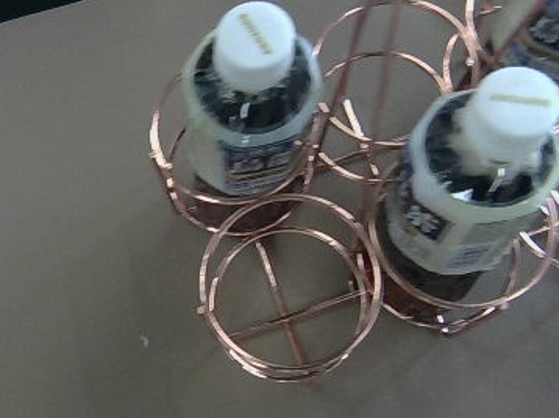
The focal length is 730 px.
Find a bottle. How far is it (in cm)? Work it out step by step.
Position in the image: (483, 159)
Edges: (409, 142), (539, 214)
Span in pixels = sqrt((539 - 409)^2 + (214 - 142)^2) = 149 px
Physical span: about 5.8 cm
Distance from the camera = focal length * physical span / span in pixels = 730 * 5.8 / 149 = 28.4 cm
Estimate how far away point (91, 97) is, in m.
0.500
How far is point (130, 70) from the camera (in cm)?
50.2
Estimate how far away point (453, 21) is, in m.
0.478
